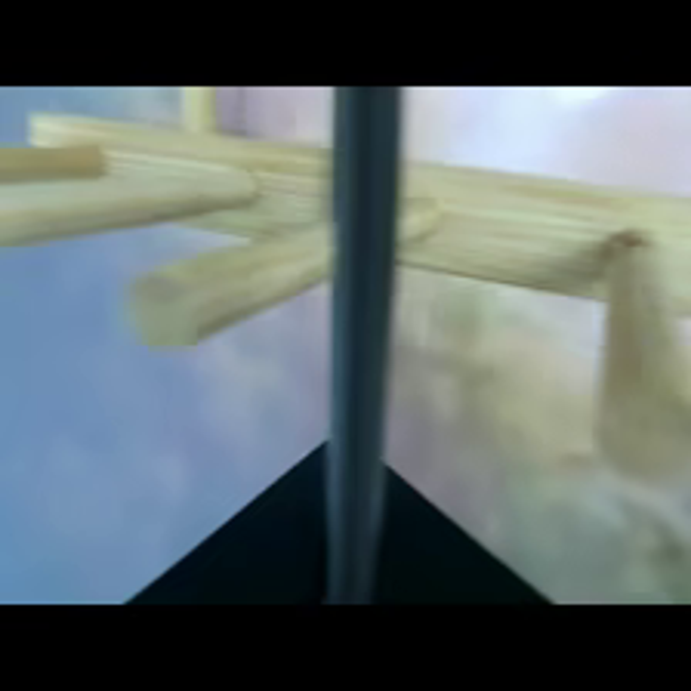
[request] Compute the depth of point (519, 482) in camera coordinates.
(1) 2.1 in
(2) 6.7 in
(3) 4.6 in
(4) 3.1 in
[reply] (2)
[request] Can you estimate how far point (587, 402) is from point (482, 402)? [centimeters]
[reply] 2.3 cm
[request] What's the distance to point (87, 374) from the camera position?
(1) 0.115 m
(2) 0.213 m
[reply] (2)
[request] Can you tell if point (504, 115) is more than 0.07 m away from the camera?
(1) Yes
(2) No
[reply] (1)
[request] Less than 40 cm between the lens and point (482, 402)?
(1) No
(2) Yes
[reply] (2)
